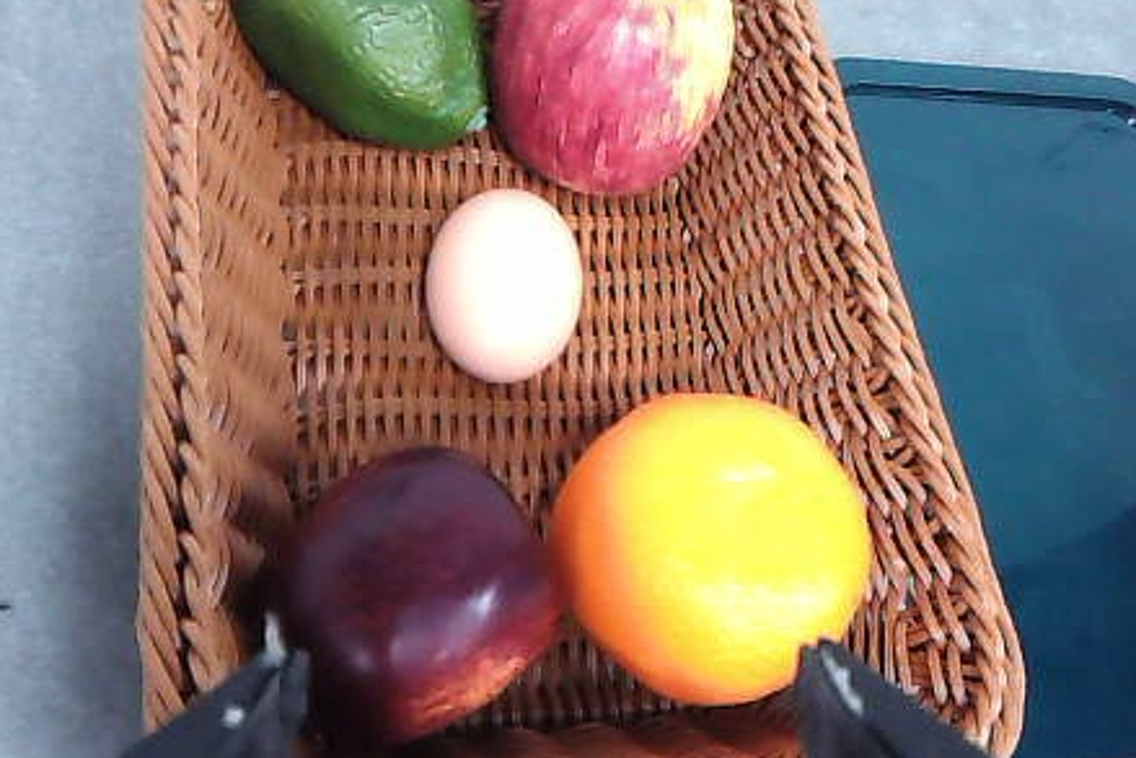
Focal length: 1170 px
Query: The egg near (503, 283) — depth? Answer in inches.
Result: Approx. 12.2 in.
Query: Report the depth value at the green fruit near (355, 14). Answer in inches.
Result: Approx. 12.7 in.
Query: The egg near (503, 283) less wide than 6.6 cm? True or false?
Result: True.
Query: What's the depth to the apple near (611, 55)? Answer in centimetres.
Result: Approx. 32.0 cm.
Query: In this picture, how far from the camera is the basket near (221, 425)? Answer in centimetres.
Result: Approx. 26.8 cm.
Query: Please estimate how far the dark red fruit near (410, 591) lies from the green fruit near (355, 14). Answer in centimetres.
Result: Approx. 16.8 cm.
